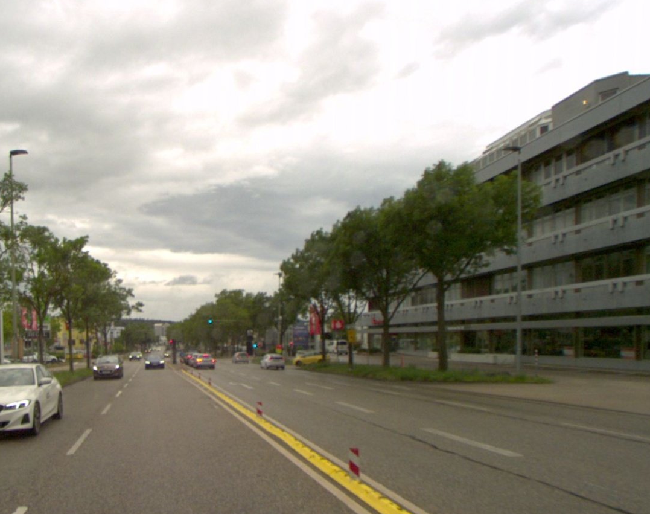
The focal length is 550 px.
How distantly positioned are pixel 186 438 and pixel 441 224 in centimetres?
2523

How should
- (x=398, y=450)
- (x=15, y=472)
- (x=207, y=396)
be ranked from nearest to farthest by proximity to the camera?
(x=15, y=472), (x=398, y=450), (x=207, y=396)

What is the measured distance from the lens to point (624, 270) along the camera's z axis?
1648 inches

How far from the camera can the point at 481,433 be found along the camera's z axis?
12014 mm

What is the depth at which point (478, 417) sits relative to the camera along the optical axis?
15.0 meters

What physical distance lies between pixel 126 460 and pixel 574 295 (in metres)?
40.5

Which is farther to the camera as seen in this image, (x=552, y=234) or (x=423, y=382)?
(x=552, y=234)

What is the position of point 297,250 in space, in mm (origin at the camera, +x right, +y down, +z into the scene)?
(-2512, -461, 43651)

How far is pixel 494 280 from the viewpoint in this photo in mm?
55206

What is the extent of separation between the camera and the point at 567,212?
4738 cm

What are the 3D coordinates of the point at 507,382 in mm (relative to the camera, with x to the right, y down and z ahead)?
(7461, 5630, 26870)

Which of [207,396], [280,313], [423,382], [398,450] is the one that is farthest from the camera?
[280,313]

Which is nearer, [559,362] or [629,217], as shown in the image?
[629,217]

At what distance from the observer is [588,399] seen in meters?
20.2

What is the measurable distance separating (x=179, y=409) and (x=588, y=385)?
57.5 feet

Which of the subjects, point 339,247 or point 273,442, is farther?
point 339,247

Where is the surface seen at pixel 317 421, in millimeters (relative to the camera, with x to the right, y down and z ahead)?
(-219, 3763, 12745)

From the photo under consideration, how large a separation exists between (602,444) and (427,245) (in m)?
19.1

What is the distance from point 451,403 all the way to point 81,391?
14957 millimetres

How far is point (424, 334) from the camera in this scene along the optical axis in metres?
67.3

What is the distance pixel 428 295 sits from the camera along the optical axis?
219 feet

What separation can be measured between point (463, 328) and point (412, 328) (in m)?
7.30

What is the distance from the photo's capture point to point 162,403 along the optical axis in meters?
16.5
